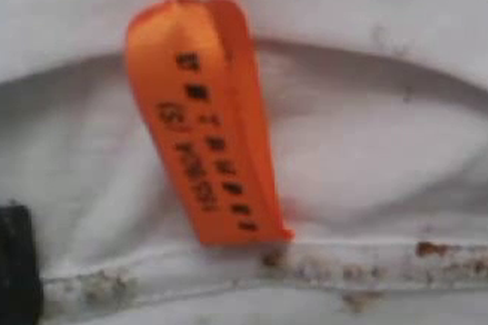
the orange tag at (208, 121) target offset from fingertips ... 0.017 m left, then 0.029 m up, then 0.008 m back
